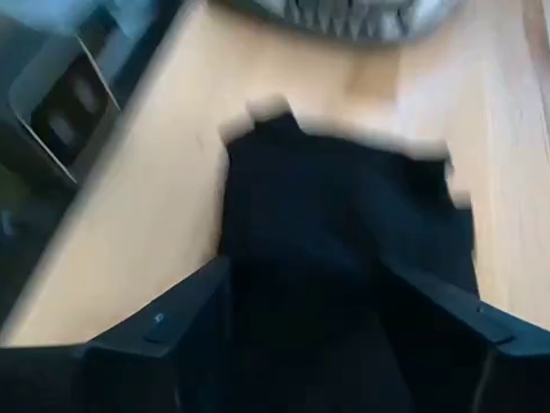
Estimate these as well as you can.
### Estimate the distance between the camera and the black garment at 336,204. [inches] Round it. Use a full sentence.
From the lens, the black garment at 336,204 is about 5 inches away.

### Am I to the right of the black garment at 336,204, meaning I should slide left? Yes or no?
no

### Self-check: in my camera frame, up or down to aim at the black garment at 336,204? Use a full sentence.
In the camera picture, the vertical way to aim at the black garment at 336,204 is up.

